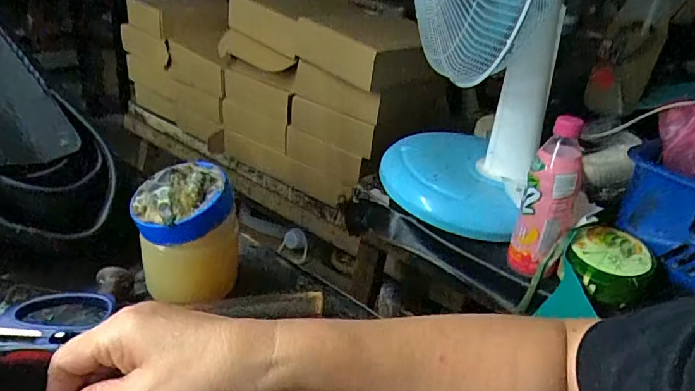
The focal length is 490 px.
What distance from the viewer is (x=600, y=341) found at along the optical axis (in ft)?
0.989

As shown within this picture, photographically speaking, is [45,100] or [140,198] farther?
[45,100]

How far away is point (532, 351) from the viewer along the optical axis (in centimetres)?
31.1

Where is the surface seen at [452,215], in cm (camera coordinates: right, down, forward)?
(15.2, 2.9, 70.9)

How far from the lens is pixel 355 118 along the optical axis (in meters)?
0.945

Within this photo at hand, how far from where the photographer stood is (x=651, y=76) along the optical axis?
2.616 feet

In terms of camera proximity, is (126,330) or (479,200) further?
(479,200)

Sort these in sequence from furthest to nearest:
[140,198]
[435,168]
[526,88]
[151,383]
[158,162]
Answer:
[158,162], [435,168], [526,88], [140,198], [151,383]

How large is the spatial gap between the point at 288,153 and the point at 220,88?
25.7 cm

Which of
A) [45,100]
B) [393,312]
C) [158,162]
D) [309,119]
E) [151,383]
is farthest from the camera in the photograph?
[158,162]

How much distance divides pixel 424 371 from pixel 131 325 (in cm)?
17.1

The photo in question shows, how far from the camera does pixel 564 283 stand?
60.1cm

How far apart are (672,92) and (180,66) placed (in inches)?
43.50

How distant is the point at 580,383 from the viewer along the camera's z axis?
0.981 ft

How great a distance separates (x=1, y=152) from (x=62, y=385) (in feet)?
0.814

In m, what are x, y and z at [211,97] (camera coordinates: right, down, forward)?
(-0.349, -0.250, 1.247)

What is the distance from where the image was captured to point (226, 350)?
0.852 feet

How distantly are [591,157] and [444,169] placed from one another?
0.720 ft

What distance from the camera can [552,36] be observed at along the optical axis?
60.6cm

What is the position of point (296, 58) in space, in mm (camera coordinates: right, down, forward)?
(-105, -283, 1006)

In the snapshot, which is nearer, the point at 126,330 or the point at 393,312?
the point at 126,330

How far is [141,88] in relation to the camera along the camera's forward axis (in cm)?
146.9

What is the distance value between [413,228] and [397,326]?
16.81 inches
